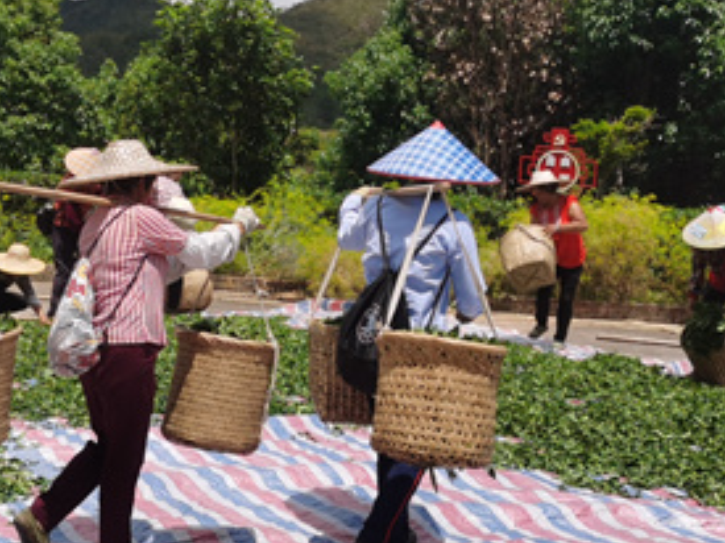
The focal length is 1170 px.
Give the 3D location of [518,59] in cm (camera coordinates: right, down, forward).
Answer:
(330, -453, 2482)

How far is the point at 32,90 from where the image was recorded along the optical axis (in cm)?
3242

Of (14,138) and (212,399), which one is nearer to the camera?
(212,399)

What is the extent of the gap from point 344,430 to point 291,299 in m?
7.88

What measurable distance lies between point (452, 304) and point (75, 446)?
8.24ft

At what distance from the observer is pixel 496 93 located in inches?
975

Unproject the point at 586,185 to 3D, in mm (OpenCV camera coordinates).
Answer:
(3856, -1499, 20363)

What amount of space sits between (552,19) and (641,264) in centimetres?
1078

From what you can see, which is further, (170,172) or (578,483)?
(578,483)

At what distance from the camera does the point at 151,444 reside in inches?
262

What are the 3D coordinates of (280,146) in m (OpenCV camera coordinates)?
(-1.66, -2.54, 23.46)

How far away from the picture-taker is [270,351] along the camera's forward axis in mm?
4812

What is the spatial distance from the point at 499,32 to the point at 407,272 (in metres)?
20.8

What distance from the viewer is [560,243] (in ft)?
36.2

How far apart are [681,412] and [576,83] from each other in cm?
1832

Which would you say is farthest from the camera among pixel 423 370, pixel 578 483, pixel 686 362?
pixel 686 362

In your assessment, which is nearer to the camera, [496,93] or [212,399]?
[212,399]

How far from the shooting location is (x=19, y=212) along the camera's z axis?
1669cm

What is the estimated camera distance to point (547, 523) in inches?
230

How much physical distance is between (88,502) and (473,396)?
2231 mm

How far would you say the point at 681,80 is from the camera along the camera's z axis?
23.3 metres

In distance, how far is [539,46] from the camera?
2477cm

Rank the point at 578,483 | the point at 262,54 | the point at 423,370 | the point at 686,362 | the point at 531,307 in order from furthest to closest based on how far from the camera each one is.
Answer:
the point at 262,54, the point at 531,307, the point at 686,362, the point at 578,483, the point at 423,370
